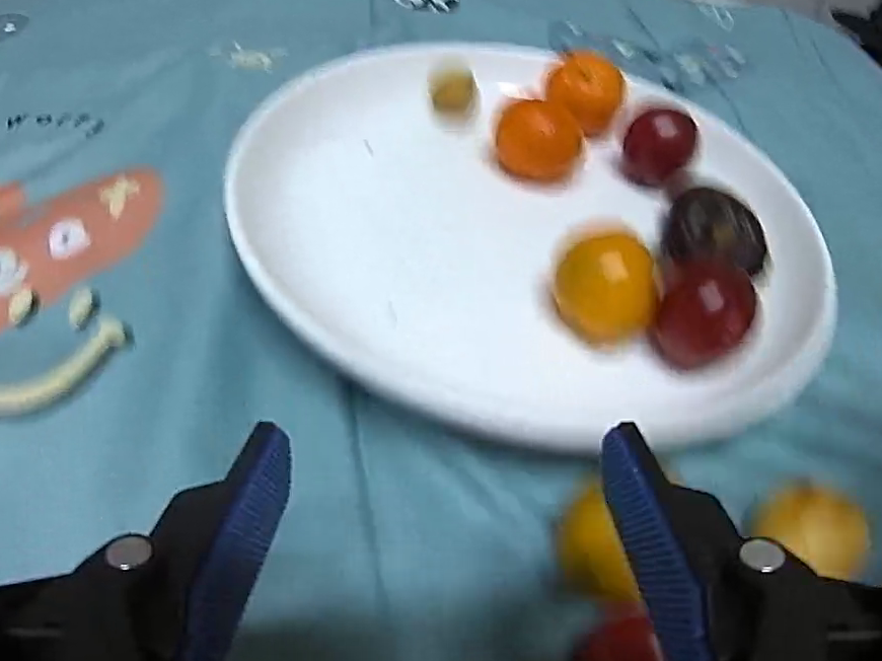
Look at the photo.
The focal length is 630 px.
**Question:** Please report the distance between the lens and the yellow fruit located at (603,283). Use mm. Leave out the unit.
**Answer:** 206

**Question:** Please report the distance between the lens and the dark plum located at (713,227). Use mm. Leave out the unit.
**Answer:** 231

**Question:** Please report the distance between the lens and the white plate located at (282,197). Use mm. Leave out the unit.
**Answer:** 247

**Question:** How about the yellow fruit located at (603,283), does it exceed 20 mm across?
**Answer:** yep

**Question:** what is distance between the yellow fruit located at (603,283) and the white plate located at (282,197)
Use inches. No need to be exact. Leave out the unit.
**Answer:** 5

